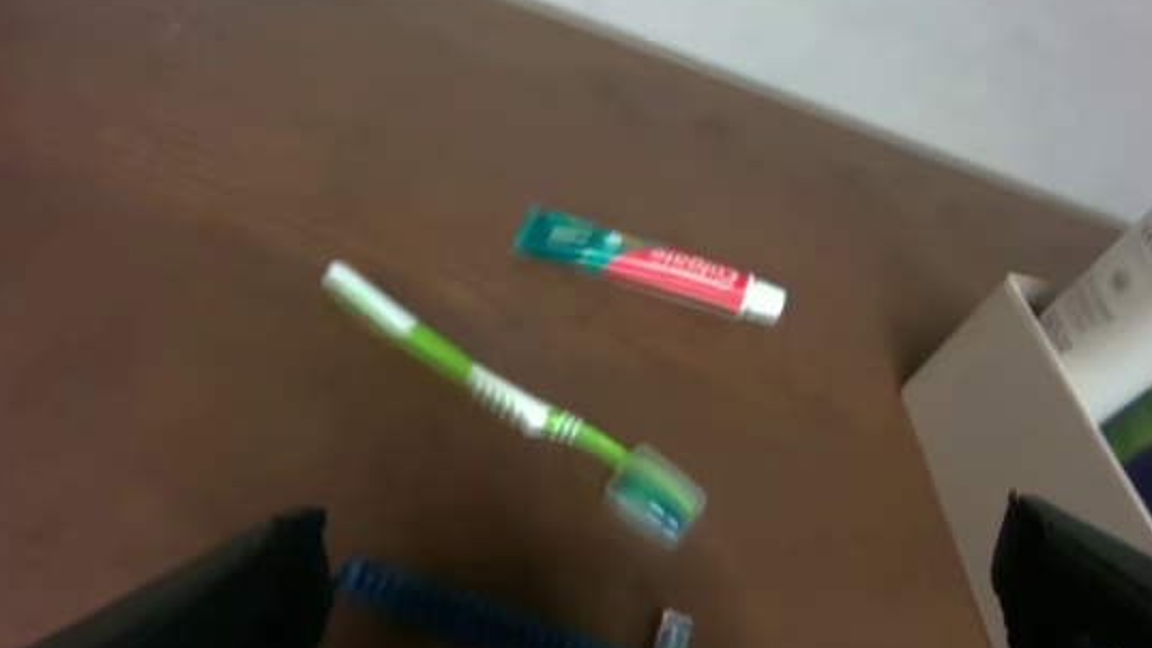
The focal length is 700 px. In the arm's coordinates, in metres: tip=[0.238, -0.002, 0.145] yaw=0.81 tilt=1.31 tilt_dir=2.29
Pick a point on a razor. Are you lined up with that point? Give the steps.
Razor: pixel (494, 625)
Spot straight below the gripper: below the image
Offset right in the image ≈ 0.003 m
Offset up in the image ≈ 0.047 m
Image right, in the arm's axes = (cos(yaw), sin(yaw)) = (cos(0.81), sin(0.81)) = (0.689, 0.724)
Image up, in the arm's axes = (-sin(yaw), cos(yaw)) = (-0.724, 0.689)
Move = offset right × image right + offset up × image up = 0.003 × (0.689, 0.724) + 0.047 × (-0.724, 0.689) = (-0.032, 0.035) m
New position = tip + move = (0.238, -0.002) + (-0.032, 0.035) = (0.206, 0.033) m
Length of the move = √((-0.032)² + 0.035²) = 0.047 m
Lined up (within 0.02 m)? 0.047 ≥ 0.02, so no
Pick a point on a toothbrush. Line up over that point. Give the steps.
Toothbrush: pixel (505, 400)
Spot straight below the gripper: below the image
Offset right in the image ≈ -0.008 m
Offset up in the image ≈ 0.136 m
Image right, in the arm's axes = (cos(yaw), sin(yaw)) = (cos(0.81), sin(0.81)) = (0.689, 0.724)
Image up, in the arm's axes = (-sin(yaw), cos(yaw)) = (-0.724, 0.689)
Move = offset right × image right + offset up × image up = -0.008 × (0.689, 0.724) + 0.136 × (-0.724, 0.689) = (-0.104, 0.088) m
New position = tip + move = (0.238, -0.002) + (-0.104, 0.088) = (0.134, 0.086) m
Length of the move = √((-0.104)² + 0.088²) = 0.136 m
Lined up already (within 0.02 m)? 0.136 ≥ 0.02, so no
